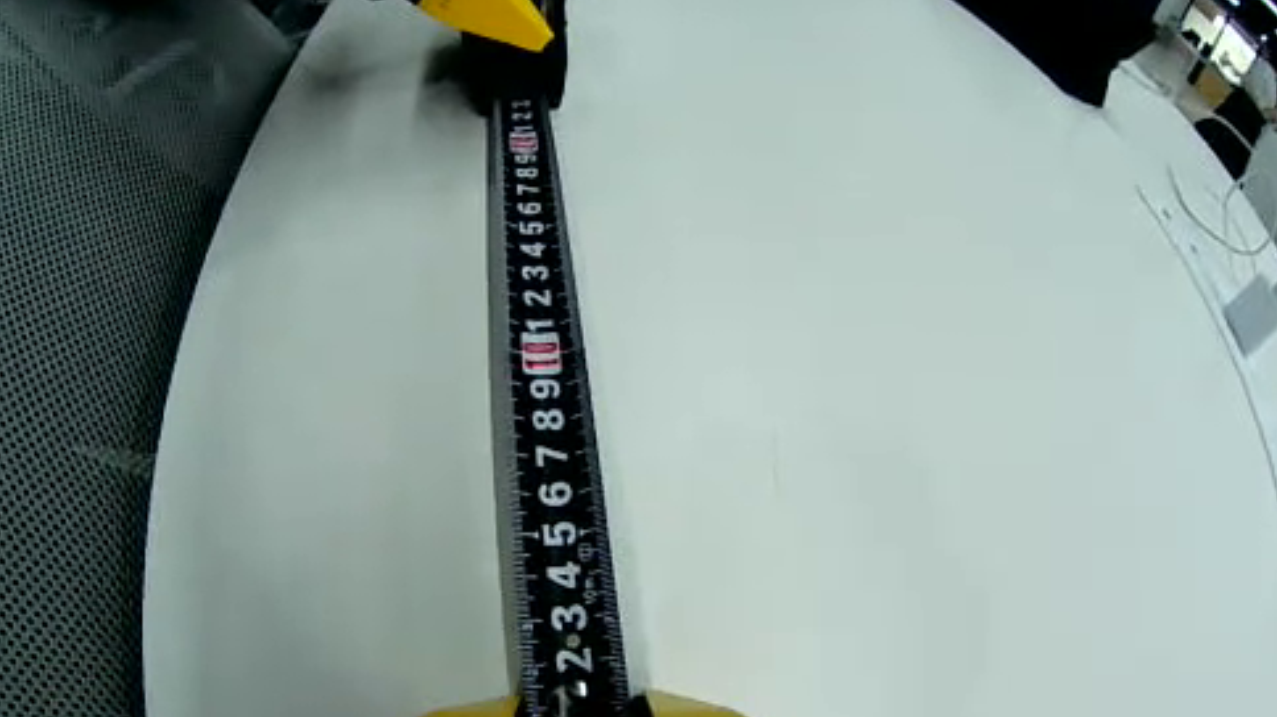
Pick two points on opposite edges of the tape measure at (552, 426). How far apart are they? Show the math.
Real size ≈ 2.4 cm
Edges: (496, 432), (591, 423)
Size in pixels = √((591 − 496)² + (432 − 423)²) = 95 px
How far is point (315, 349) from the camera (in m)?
0.17
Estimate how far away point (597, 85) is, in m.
0.22
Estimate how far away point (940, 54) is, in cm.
26.0
